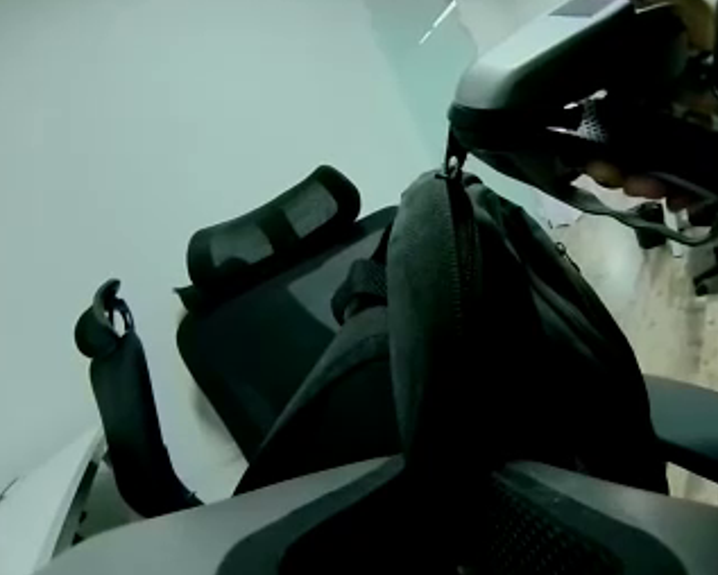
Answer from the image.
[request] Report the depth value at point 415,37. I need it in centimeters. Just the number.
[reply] 241.8
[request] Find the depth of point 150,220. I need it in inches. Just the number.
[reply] 59.2
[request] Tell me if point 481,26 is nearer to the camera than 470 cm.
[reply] Yes
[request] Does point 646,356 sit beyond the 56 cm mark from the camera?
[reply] Yes
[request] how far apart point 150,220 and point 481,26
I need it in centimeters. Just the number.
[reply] 315.7
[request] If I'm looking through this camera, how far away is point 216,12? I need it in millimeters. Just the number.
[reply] 1691
